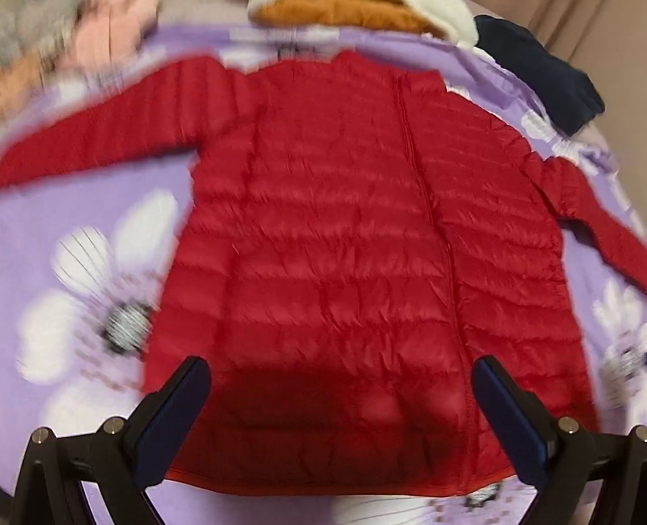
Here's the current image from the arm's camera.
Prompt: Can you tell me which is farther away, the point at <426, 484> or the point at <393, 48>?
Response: The point at <393, 48>.

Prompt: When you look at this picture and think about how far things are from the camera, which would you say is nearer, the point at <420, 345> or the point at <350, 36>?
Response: The point at <420, 345>.

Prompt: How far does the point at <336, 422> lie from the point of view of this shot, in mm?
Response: 143mm.

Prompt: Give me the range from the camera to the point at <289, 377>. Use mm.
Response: 152mm.

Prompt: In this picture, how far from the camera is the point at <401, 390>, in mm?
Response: 156mm.

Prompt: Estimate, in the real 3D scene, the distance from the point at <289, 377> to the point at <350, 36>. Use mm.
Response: 601mm.

